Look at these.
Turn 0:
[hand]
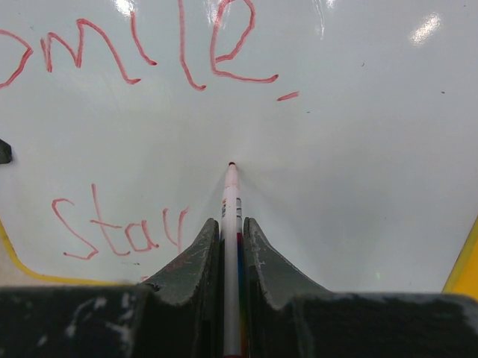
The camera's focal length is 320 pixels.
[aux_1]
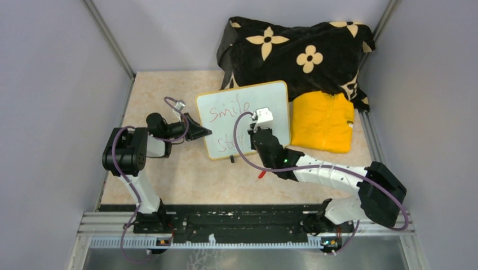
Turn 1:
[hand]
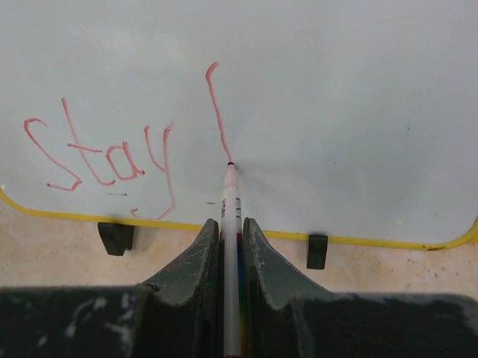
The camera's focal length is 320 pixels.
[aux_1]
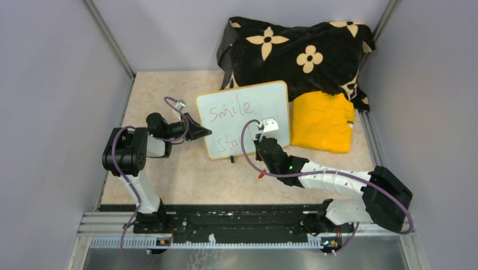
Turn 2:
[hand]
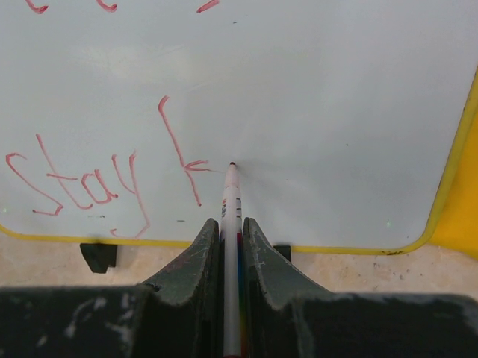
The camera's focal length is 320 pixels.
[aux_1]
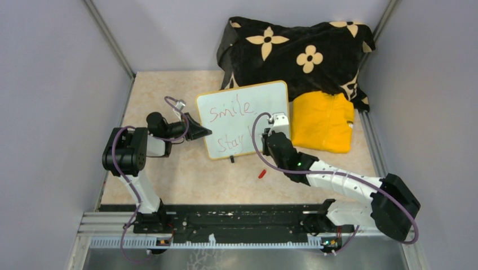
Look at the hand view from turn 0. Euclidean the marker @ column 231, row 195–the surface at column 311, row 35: 3.6in
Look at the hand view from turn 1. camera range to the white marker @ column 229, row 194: 6.5in
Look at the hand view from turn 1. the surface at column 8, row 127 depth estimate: 8.4in
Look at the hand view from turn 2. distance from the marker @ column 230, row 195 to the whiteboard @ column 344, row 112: 3.2in
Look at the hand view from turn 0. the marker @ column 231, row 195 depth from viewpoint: 6.4in
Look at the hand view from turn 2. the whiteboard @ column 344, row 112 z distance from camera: 7.2in
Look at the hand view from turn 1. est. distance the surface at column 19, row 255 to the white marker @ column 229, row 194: 8.7in
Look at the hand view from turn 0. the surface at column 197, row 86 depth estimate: 7.1in
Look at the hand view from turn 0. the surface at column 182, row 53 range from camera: 6.8in
